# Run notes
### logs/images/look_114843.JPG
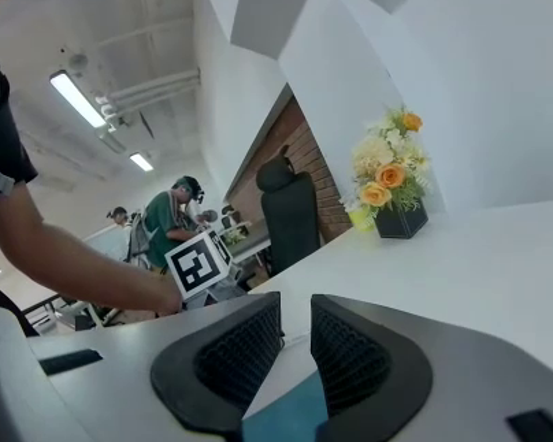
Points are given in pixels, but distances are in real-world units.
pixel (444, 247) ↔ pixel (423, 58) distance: 0.52 m
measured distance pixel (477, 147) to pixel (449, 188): 0.16 m
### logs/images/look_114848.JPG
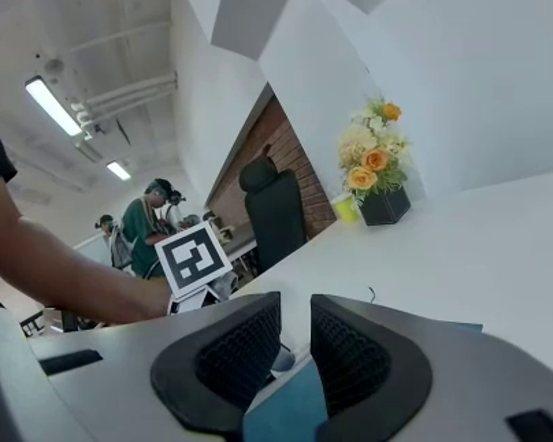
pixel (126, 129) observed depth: 2.91 m
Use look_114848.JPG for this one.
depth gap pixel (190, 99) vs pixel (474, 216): 1.66 m
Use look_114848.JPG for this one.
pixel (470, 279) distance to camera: 0.19 m
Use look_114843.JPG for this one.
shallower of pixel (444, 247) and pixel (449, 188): pixel (444, 247)
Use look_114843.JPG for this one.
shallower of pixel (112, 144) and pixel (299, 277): pixel (299, 277)
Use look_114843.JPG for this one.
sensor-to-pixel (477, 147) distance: 0.39 m
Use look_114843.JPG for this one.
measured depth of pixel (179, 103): 2.93 m
